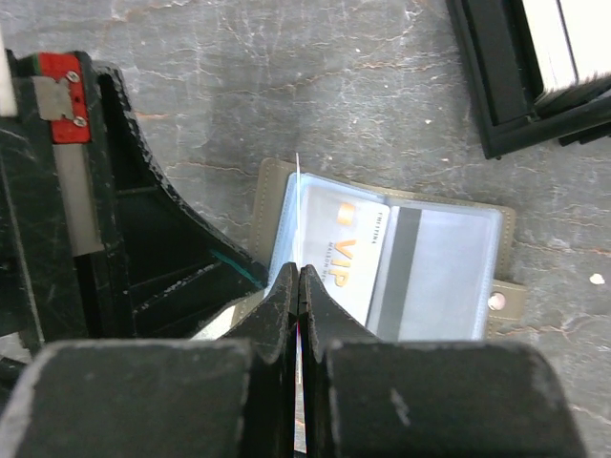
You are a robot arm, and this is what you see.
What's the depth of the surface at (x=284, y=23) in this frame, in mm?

about 239 mm

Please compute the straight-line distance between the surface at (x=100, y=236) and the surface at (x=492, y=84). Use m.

about 0.196 m

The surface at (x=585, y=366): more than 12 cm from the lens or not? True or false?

true

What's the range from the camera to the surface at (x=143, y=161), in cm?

about 11.6 cm

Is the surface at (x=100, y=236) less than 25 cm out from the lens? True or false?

true

